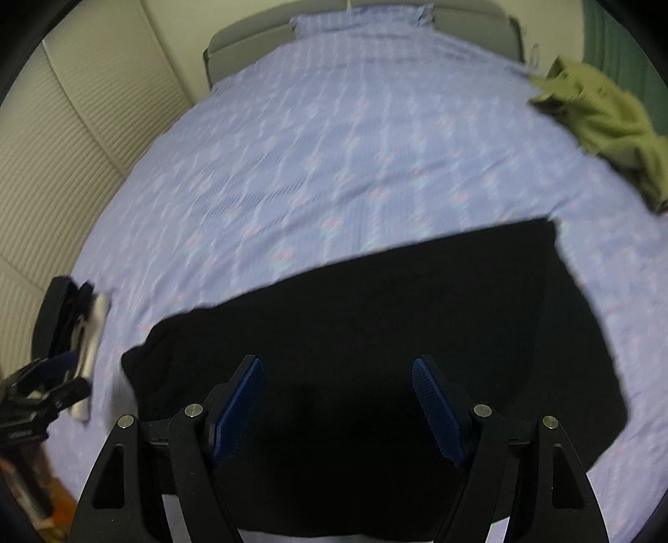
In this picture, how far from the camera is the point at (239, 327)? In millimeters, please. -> 237 millimeters.
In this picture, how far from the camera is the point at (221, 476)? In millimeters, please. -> 161 millimeters.
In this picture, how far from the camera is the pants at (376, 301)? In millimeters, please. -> 227 millimeters.
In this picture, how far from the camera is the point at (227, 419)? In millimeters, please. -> 71 millimeters.
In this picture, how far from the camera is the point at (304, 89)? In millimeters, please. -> 546 millimeters.
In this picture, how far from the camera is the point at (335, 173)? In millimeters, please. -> 323 millimeters.
